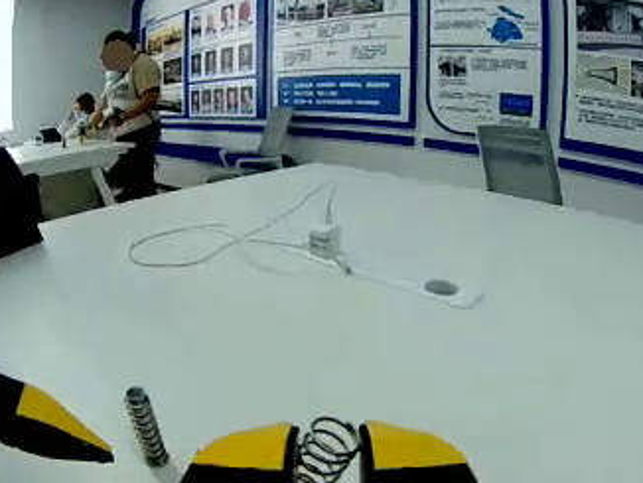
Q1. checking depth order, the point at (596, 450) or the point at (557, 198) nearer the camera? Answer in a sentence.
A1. Between the point at (596, 450) and the point at (557, 198), the one that comes first in depth is the point at (596, 450).

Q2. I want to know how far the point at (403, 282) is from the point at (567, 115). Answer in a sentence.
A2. The distance separating the point at (403, 282) and the point at (567, 115) is roughly 5.9 ft.

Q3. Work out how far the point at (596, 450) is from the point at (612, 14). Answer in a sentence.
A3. The distance from the point at (596, 450) to the point at (612, 14) is 6.8 ft.

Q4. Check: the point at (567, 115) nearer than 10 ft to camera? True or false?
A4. True.

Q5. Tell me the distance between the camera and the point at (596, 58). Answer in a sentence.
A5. From where the picture was taken, the point at (596, 58) is about 5.0 ft away.

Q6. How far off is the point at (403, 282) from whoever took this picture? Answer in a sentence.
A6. The distance from the camera to the point at (403, 282) is 1.6 ft.

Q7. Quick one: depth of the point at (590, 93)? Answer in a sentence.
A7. The z-distance from the camera to the point at (590, 93) is 5.2 ft.

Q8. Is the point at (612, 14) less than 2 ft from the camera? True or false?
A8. False.

